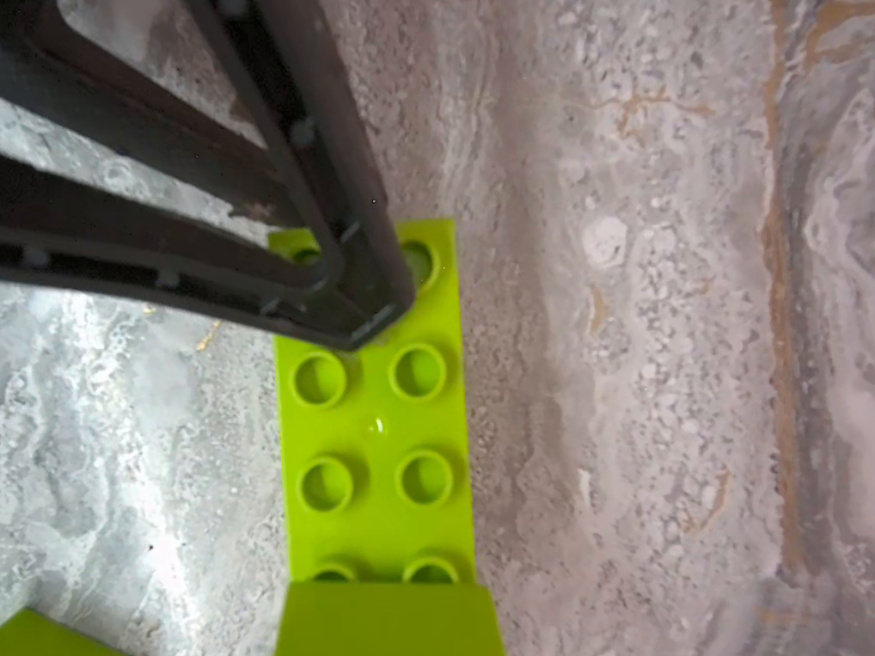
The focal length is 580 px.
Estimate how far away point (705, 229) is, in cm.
13.0
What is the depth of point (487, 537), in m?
0.141
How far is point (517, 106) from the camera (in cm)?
12.7
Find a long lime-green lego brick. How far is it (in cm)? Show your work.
Pixel: (375, 434)
Endpoints: (280, 411), (464, 400)
Apparent size = sqrt((464 - 280)^2 + (411 - 400)^2) = 184 px
Physical size: about 3.1 cm
Distance = focal length * physical size / apparent size = 580 * 3.1 / 184 = 9.8 cm
